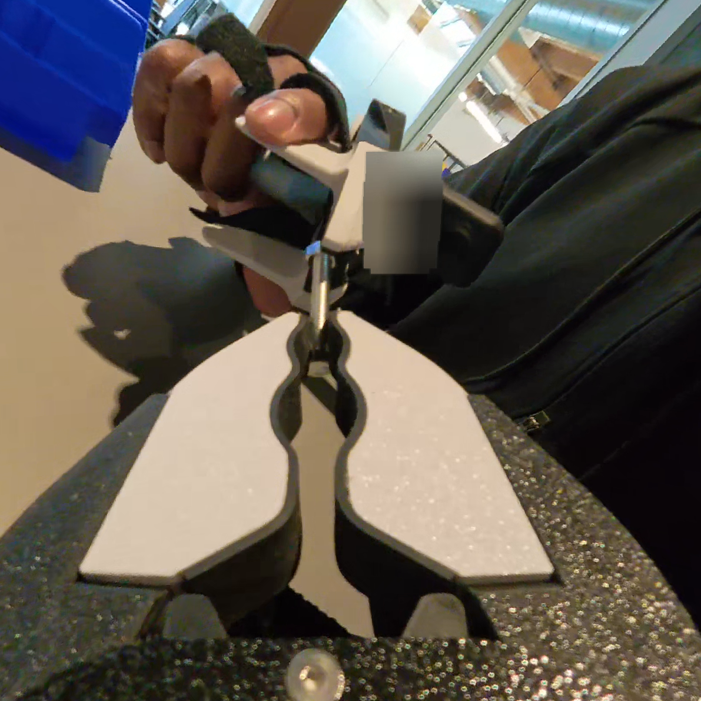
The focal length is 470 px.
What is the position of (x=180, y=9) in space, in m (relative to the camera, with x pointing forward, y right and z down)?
(4.141, -1.518, -3.013)

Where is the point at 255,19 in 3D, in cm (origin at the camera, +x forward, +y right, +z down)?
(158.6, -32.8, -110.8)

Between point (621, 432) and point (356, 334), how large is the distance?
0.771 ft

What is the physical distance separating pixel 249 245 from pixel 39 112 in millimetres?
208

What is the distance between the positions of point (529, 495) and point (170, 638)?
0.056m

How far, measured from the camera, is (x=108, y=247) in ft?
0.906

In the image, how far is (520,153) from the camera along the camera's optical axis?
0.456m

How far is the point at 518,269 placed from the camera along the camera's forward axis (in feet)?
1.206

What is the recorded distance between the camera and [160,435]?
0.084 m

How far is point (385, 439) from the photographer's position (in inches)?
3.41

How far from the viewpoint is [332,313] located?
0.412 ft

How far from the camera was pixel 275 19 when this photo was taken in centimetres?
150.0

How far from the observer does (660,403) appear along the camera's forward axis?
27.9 centimetres

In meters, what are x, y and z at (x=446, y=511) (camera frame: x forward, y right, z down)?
(0.074, 0.014, 0.025)

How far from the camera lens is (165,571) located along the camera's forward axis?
62 mm
